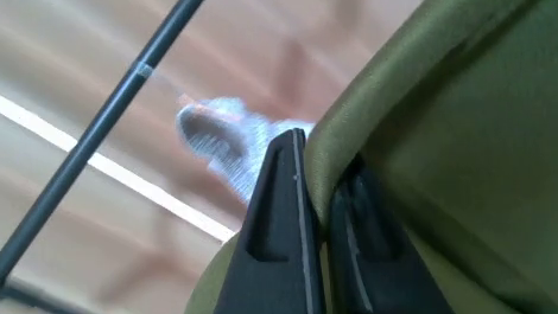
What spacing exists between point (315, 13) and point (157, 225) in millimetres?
483

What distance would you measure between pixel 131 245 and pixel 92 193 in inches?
5.07

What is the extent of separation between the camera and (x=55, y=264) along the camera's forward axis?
652 millimetres

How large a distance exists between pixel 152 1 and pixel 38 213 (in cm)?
37.5

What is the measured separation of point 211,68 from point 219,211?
26.3 cm

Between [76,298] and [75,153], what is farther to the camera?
[76,298]

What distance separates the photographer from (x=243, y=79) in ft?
2.280

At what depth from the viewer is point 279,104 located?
729 millimetres

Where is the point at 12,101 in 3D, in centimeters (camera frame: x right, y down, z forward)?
(-40.2, -8.4, 57.7)

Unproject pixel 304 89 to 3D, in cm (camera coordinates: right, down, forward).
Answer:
(4.7, -12.8, 73.6)

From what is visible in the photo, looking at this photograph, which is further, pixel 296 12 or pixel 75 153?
pixel 296 12

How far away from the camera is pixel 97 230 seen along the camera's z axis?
68.6 cm

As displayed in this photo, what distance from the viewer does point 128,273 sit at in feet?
2.343

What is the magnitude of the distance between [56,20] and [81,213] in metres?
0.318

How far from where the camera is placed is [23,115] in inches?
22.85

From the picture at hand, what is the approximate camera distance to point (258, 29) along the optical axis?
67.7cm

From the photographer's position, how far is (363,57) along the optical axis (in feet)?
2.494

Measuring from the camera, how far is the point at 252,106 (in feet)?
2.346

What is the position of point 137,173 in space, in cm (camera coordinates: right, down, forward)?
(-24.1, 2.9, 65.1)

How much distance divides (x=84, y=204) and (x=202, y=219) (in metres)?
0.201
